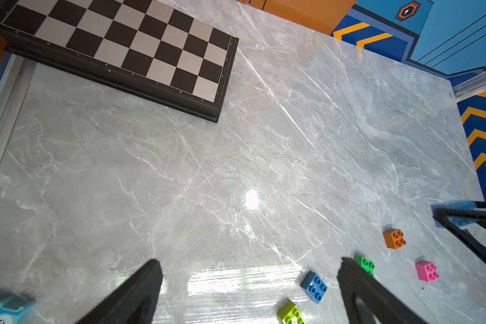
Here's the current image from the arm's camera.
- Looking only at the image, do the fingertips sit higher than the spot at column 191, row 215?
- No.
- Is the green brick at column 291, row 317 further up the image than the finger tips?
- No.
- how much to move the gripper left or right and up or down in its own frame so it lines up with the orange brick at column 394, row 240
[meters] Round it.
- Move the gripper 0.31 meters right and 0.23 meters down.
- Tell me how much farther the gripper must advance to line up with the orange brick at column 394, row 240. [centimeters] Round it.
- Close to 22 centimeters.
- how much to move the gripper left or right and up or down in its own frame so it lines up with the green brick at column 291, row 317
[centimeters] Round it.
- To center the green brick at column 291, row 317 on the tool axis, the gripper moves 6 centimeters right and 25 centimeters down.
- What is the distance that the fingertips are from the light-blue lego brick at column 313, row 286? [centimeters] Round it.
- That's about 28 centimeters.
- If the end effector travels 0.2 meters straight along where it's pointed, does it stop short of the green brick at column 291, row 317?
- no
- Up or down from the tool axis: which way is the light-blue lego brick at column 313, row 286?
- You'd move down.
